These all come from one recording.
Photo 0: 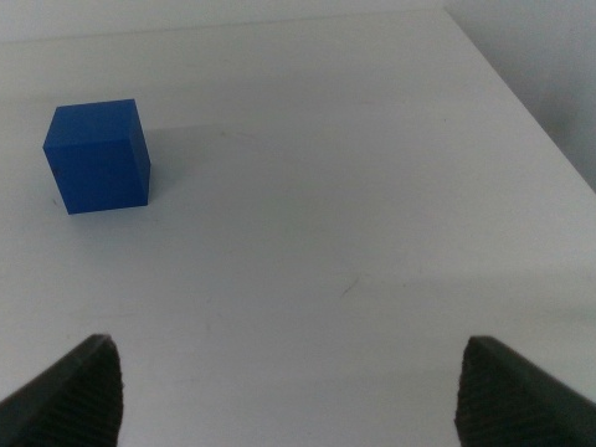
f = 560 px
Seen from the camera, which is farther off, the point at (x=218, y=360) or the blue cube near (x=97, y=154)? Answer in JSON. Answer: {"estimate": "blue cube near (x=97, y=154)"}
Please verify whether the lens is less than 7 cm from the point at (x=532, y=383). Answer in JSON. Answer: {"estimate": false}
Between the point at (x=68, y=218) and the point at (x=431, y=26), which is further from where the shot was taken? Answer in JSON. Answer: {"estimate": "point at (x=431, y=26)"}
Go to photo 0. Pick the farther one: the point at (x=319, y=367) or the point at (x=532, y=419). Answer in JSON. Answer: {"estimate": "point at (x=319, y=367)"}
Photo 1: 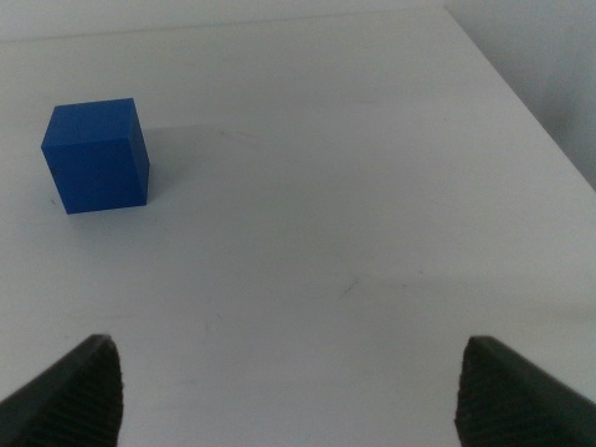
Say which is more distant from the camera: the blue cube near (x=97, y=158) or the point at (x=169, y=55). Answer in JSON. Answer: {"estimate": "point at (x=169, y=55)"}
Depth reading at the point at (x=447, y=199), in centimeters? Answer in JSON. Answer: {"estimate_cm": 36.3}
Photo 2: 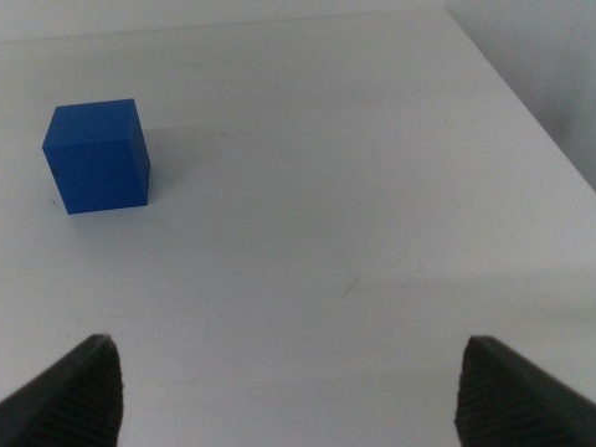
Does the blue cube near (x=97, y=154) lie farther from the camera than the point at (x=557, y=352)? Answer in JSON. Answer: {"estimate": true}
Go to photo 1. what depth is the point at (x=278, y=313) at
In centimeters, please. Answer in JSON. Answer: {"estimate_cm": 29.3}
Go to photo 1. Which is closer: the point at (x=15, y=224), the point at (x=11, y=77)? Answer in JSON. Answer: {"estimate": "point at (x=15, y=224)"}
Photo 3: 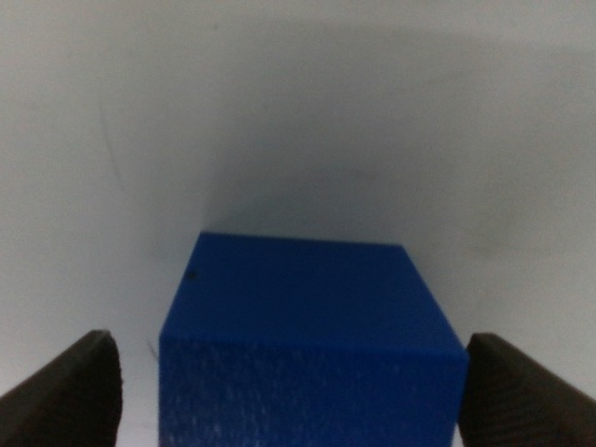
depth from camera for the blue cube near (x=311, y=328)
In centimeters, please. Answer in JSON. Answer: {"estimate_cm": 10.3}
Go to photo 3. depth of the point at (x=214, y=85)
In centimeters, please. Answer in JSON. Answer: {"estimate_cm": 13.4}
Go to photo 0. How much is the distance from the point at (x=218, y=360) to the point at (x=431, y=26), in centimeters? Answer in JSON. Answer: {"estimate_cm": 43.8}
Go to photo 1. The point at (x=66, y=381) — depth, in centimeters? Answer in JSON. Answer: {"estimate_cm": 9.0}
